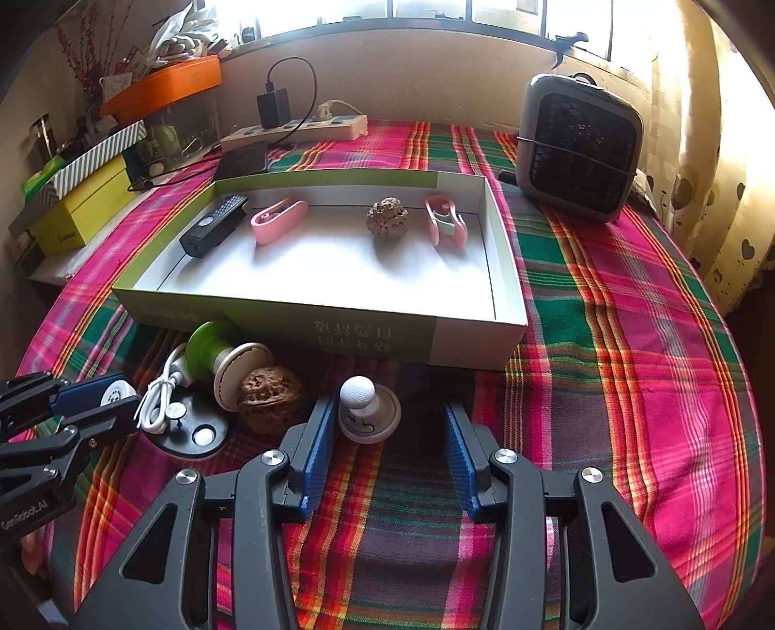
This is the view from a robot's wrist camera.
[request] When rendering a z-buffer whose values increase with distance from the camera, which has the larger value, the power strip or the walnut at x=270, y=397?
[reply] the power strip
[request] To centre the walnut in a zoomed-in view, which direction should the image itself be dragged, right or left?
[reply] right
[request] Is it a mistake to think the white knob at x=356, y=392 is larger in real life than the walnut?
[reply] yes
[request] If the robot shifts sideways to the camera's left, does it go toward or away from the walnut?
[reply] toward
